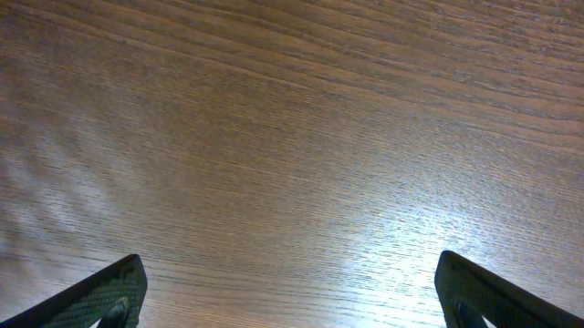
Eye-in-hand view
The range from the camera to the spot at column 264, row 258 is two hundred two millimetres.
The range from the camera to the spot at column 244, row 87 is one hundred fifty-seven millimetres.
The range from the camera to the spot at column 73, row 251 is two hundred three millimetres.
